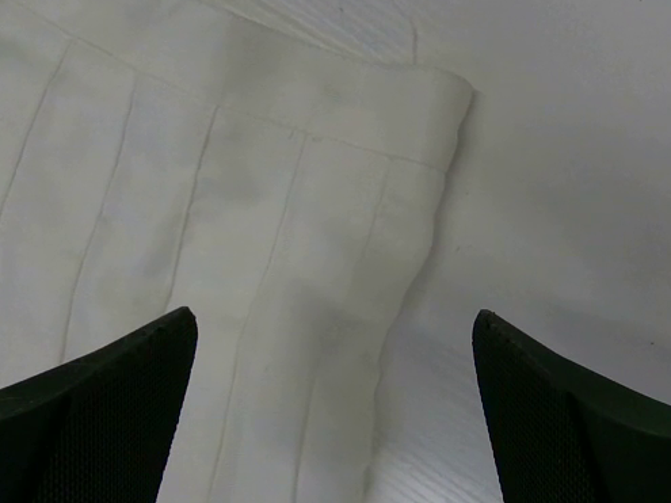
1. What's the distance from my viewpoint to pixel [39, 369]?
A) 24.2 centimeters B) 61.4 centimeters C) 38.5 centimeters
A) 24.2 centimeters
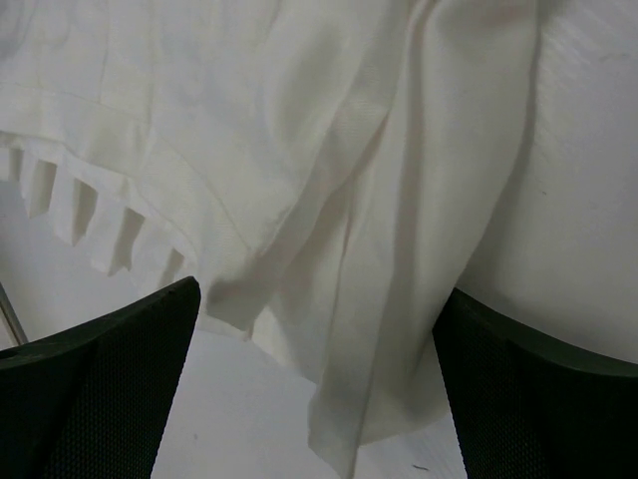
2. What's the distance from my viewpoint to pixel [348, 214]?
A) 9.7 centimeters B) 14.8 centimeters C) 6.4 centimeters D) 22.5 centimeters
B) 14.8 centimeters
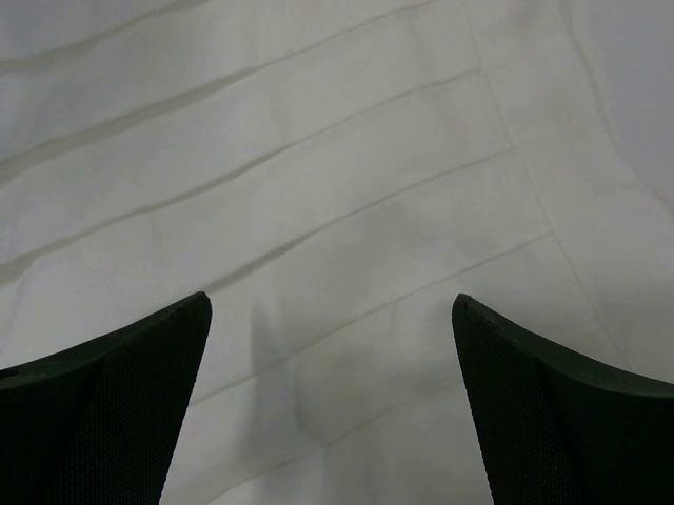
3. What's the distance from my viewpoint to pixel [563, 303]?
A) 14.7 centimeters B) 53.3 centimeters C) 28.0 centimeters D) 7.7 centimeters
A) 14.7 centimeters
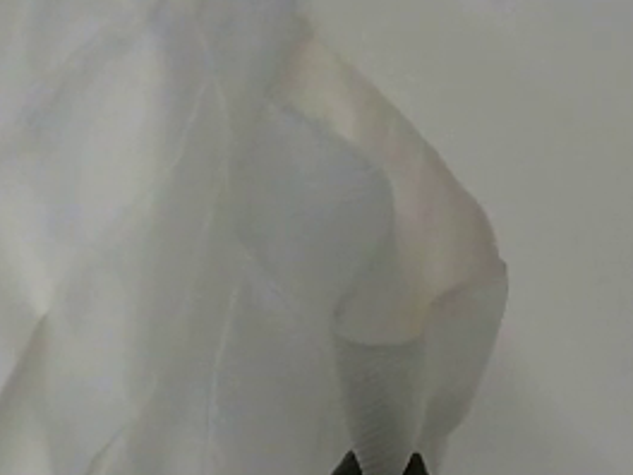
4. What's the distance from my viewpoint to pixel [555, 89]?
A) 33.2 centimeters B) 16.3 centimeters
A) 33.2 centimeters
